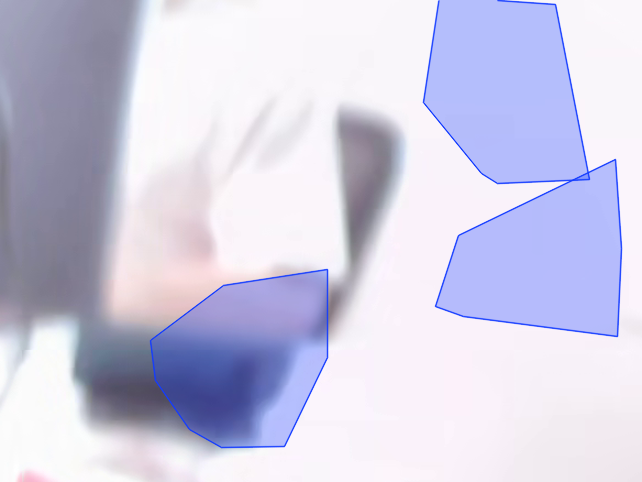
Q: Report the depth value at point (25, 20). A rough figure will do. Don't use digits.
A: seventy centimetres
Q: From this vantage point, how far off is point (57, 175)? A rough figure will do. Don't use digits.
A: seventy centimetres
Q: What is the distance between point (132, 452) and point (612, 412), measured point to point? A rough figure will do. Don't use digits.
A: one hundred forty-one centimetres
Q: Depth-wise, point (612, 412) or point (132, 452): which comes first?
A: point (132, 452)
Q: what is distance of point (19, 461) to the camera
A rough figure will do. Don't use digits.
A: fifty-seven centimetres
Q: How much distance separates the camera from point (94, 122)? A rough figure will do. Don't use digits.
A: seventy centimetres
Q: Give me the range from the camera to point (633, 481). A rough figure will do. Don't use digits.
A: one hundred ninety-four centimetres
